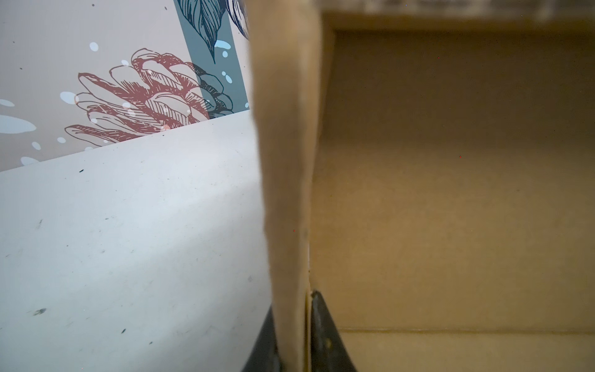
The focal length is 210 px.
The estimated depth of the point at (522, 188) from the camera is 3.6in.
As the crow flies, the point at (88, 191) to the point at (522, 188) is 15.4in.
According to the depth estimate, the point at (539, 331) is 5.0in from the camera.
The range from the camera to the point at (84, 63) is 12.4in.
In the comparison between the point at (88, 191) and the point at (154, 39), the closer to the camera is the point at (88, 191).
